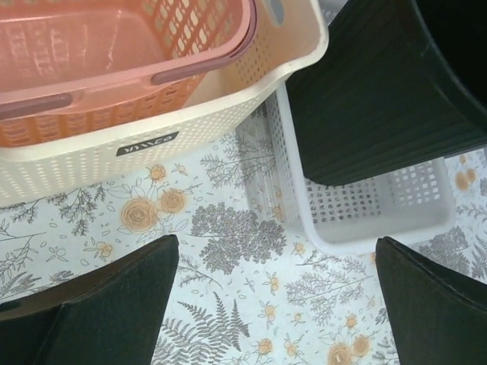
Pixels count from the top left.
Query: Along the approach direction, how far is the pink basket seen at 60,49 past the fingertips? Tell me briefly.
Result: About 29.3 cm along the axis.
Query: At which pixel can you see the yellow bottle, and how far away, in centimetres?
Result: I can't find the yellow bottle in this picture.
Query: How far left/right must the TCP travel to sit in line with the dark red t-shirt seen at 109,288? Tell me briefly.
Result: This photo doesn't show any dark red t-shirt.
